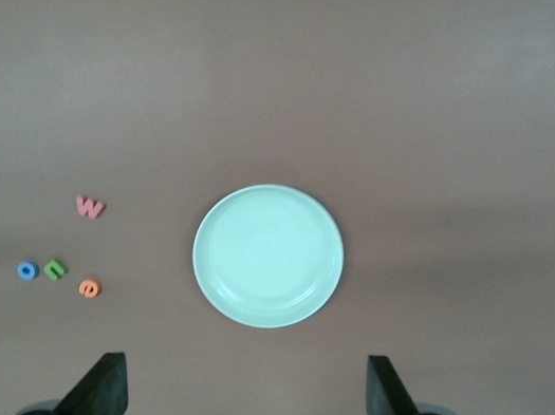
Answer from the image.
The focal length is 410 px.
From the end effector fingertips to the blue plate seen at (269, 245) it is 39.3 cm.
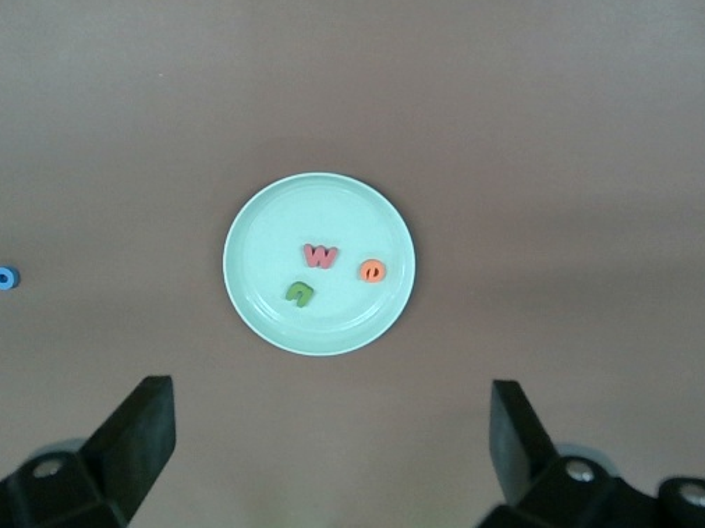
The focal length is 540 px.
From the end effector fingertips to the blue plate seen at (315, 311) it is 43.3 cm.
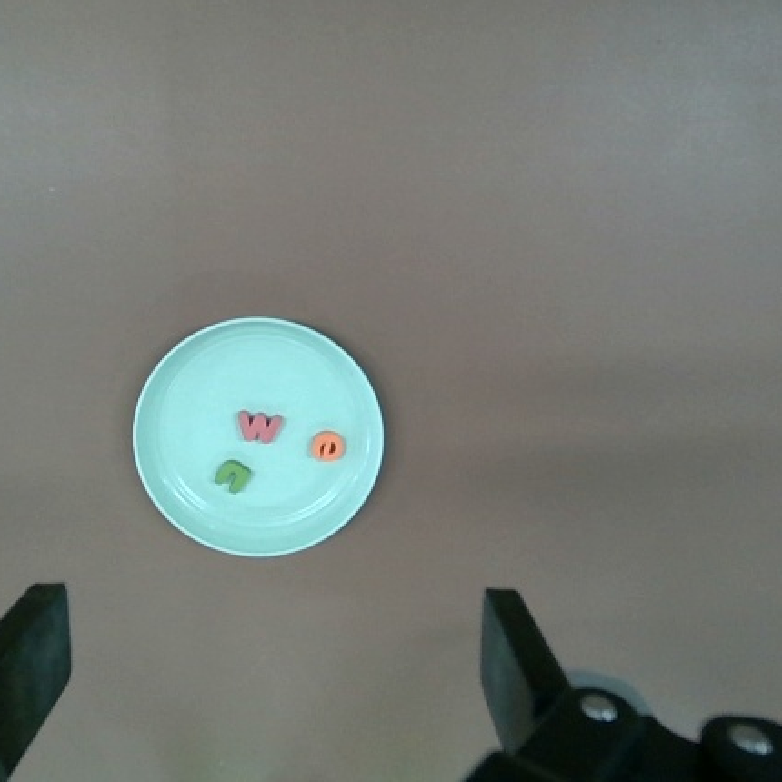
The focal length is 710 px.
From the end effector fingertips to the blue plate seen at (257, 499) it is 43.3 cm.
